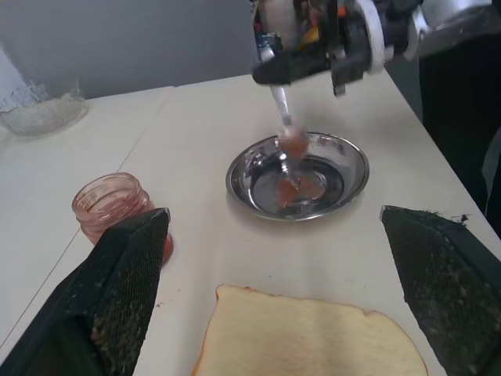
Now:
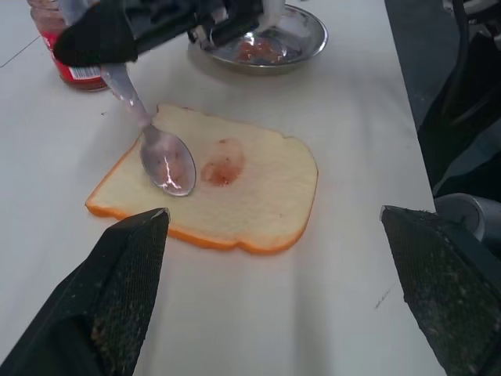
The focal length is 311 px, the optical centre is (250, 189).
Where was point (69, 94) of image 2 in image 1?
hidden
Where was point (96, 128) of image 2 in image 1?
[159, 329]
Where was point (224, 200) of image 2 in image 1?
out of view
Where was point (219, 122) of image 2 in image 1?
[285, 300]
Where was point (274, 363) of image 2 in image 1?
out of view
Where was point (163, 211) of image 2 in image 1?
on the gripper
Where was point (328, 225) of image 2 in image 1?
out of view
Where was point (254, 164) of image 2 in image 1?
[338, 354]
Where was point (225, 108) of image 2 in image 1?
[284, 274]
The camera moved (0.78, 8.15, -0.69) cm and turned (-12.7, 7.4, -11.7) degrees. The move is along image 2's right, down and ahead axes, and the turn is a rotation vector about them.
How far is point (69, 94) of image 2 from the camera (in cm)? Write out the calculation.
In image 1: hidden, so can't triangulate
Depth by eye ≈ 26.2 cm
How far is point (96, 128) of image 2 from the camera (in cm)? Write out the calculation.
In image 1: (159, 329)
Lens distortion: small
With the camera's turn undone = (159, 329) rotated by (12.7, -7.4, 11.7) degrees = (101, 233)
Shift in y = 233 - 128 = 105 px
Pixels from centre = 233 - 189 = 44 px
Depth = (focal length * move down - pixels from centre * move ahead) / shift = (311 * 8.15 - 44 * (-0.69)) / 105 = (2534.65 - (-30.36)) / 105 = 2565.01 / 105 = 24.4 cm
